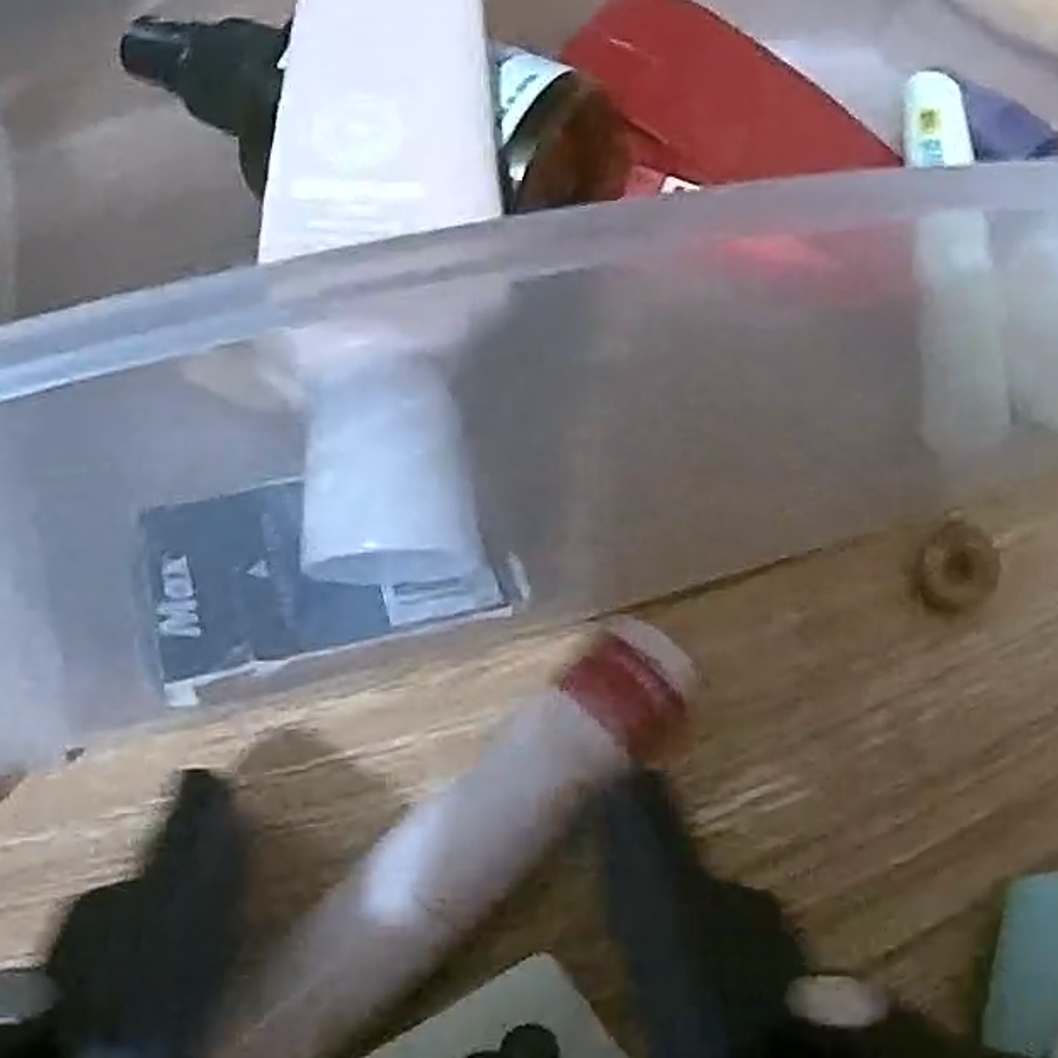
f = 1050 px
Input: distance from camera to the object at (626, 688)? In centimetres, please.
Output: 13
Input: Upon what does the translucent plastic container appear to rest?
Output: A wooden surface
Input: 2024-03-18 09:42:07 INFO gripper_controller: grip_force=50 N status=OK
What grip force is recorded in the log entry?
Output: 50 N
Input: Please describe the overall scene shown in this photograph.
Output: Two dark gripper fingers are positioned around a pale, blurred tube with a red band near one end, above a surface with visible grain. Behind it stands a translucent container holding assorted items, including a white tube, a dark box and a red object.
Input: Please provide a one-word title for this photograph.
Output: Grasping
